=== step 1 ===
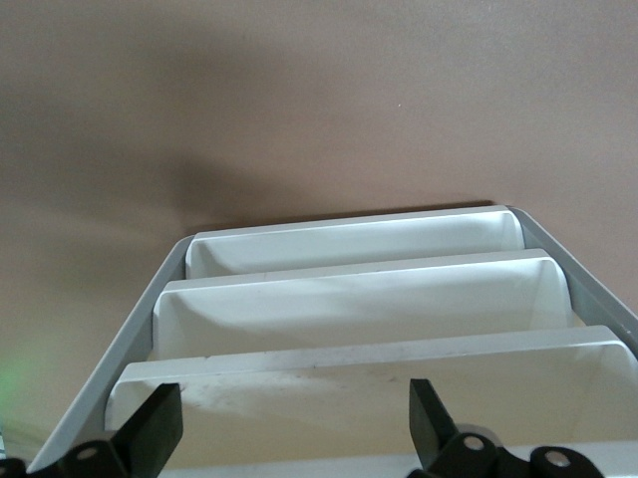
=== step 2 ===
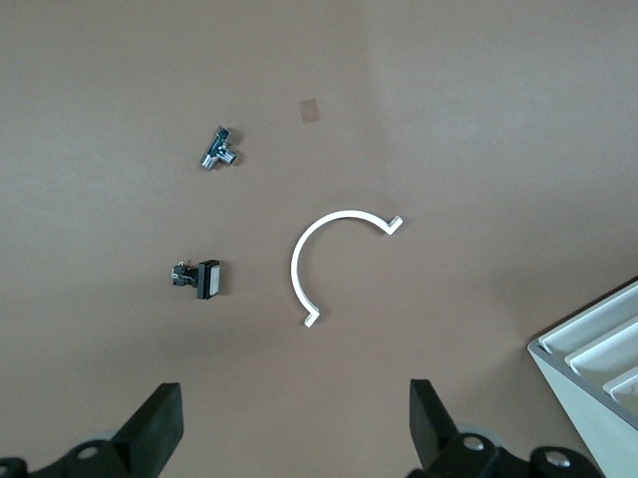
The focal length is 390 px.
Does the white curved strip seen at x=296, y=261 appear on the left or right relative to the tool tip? Left
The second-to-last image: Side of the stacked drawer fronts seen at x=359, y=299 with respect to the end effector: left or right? Right
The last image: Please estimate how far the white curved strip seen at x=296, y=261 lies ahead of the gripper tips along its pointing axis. 37.1cm
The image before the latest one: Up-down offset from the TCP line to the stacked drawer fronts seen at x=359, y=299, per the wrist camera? Up: 1.7cm
